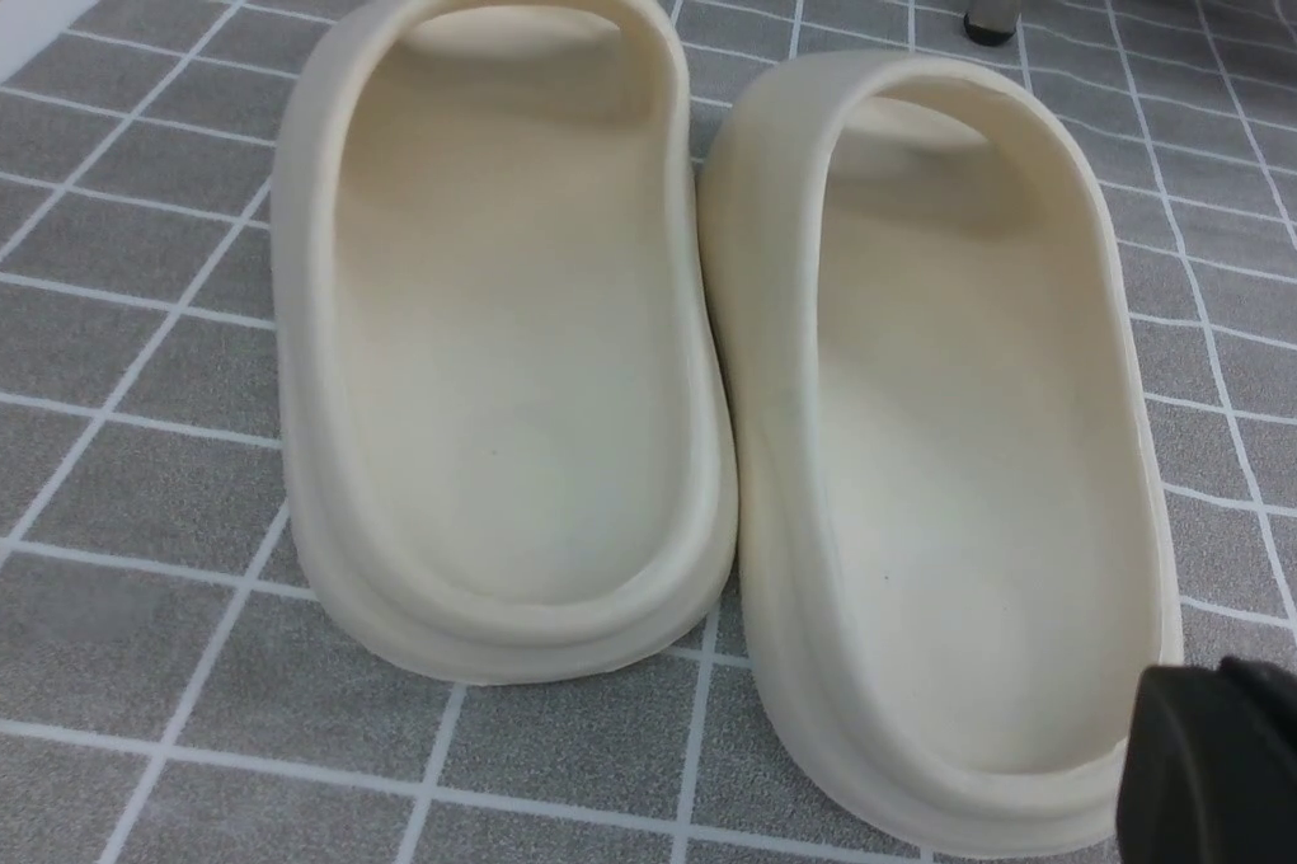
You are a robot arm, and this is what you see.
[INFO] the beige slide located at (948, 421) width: 10 centimeters
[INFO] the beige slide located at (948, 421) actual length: 18 centimeters
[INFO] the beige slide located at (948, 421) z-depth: 29 centimeters
